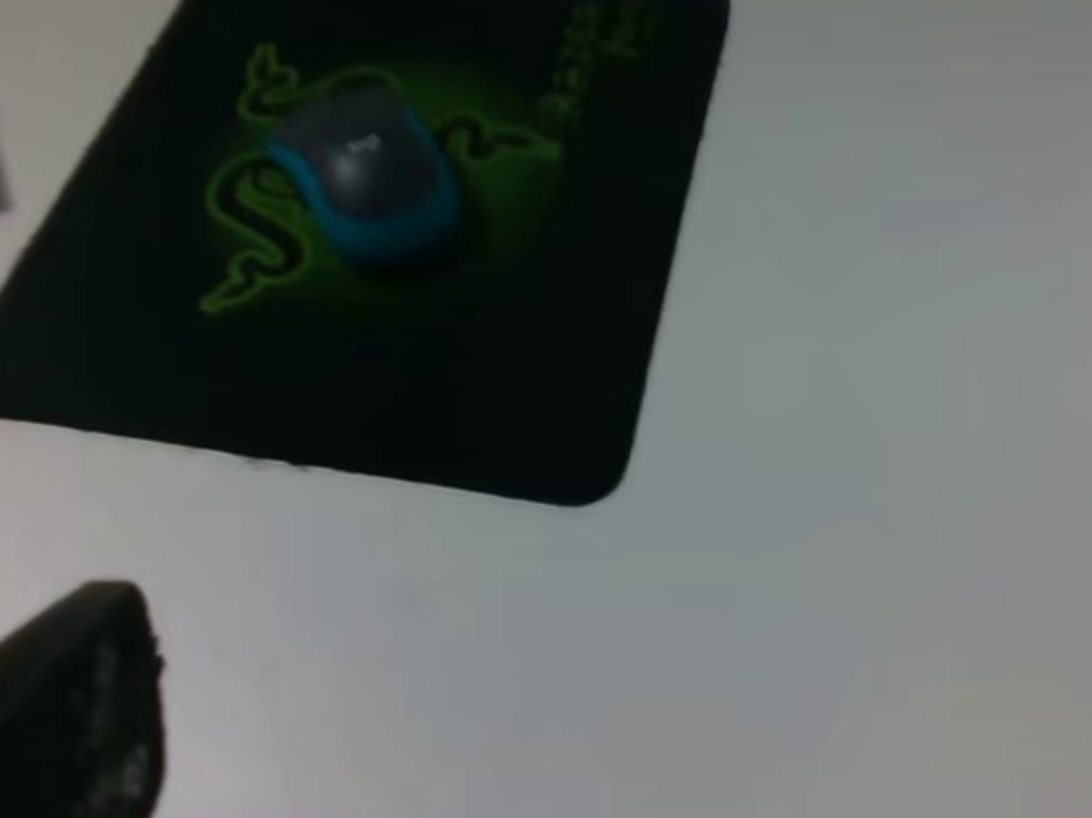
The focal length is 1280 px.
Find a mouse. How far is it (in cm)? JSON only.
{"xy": [369, 167], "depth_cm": 46.8}
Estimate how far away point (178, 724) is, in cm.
38.6
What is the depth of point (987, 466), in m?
0.422
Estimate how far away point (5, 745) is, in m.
0.097
